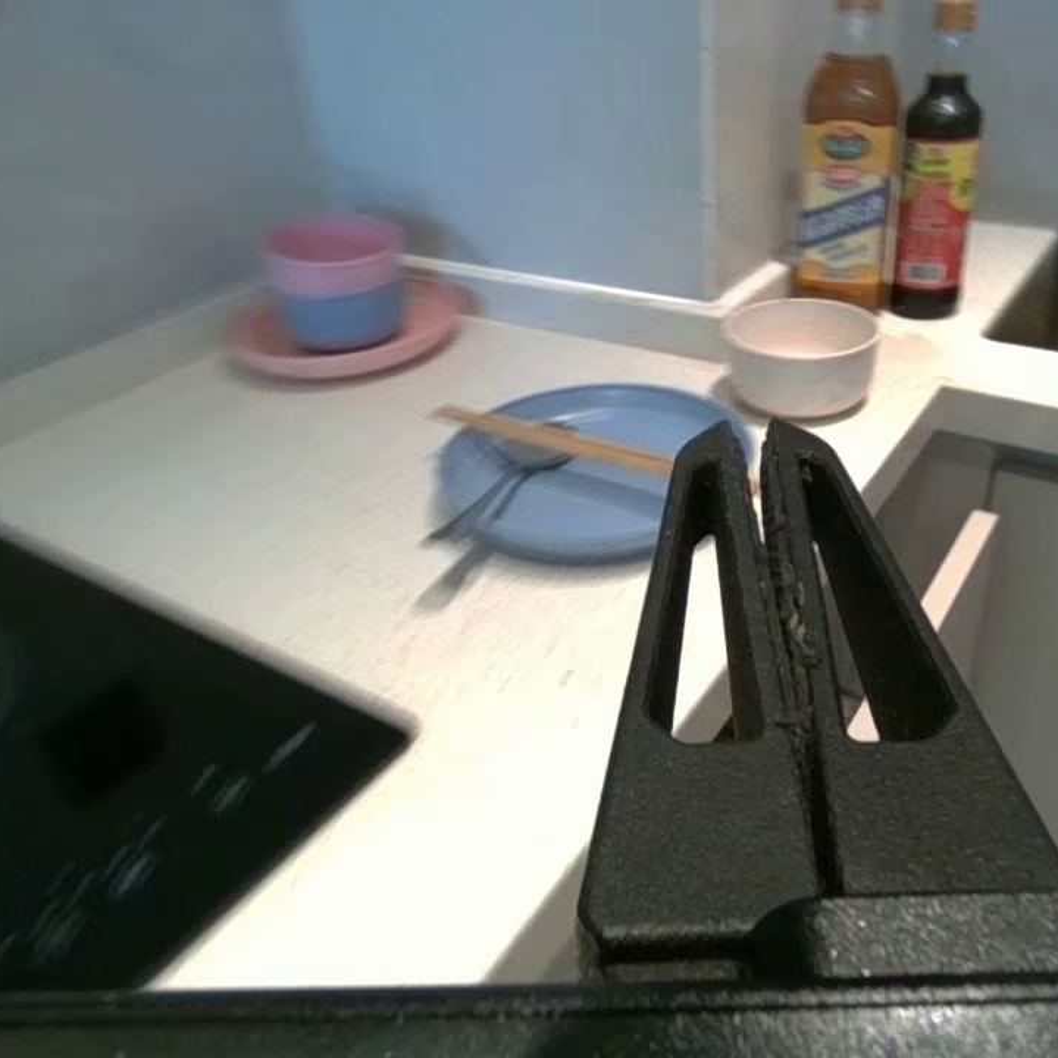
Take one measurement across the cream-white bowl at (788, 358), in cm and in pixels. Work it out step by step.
Actual size ≈ 10.0 cm
Edges: (731, 358), (875, 358)
Apparent size = 875 - 731 = 144 px
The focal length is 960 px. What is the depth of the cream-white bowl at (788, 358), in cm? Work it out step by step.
Depth = focal length * actual size / apparent size = 960 * 10.0 / 144 = 66.7 cm
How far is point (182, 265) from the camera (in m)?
0.783
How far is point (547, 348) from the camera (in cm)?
79.0
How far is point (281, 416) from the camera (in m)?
0.711
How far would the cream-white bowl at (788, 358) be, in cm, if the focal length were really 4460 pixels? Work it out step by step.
Depth = focal length * actual size / apparent size = 4460 * 10.0 / 144 = 309.7 cm
